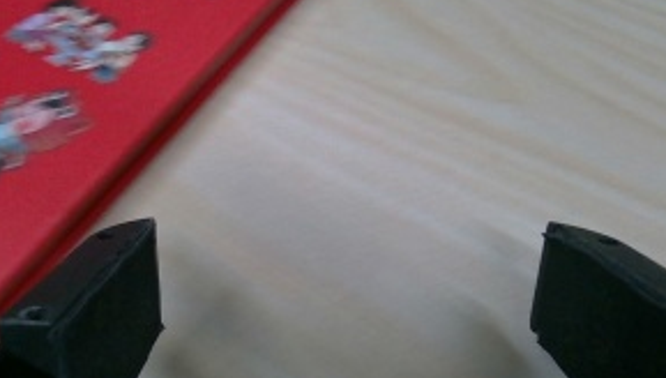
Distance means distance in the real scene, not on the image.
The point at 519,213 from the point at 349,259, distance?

4.4 cm.

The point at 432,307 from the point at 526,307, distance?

2.1 cm.

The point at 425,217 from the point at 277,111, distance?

4.8 cm.

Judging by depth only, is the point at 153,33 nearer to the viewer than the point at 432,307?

No.

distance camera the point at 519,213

12.5 cm.

